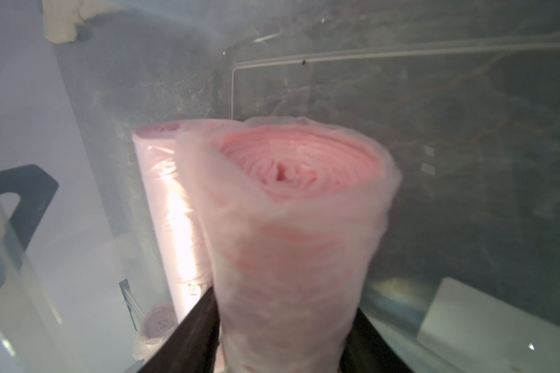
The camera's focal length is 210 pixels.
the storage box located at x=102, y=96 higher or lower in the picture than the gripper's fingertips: higher
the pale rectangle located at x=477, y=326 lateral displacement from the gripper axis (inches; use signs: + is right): +2.5
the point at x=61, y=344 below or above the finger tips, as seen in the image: below
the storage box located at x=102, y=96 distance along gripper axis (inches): 6.5
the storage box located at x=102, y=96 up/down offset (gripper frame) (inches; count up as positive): +2.6
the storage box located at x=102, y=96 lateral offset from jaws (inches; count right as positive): -7.0
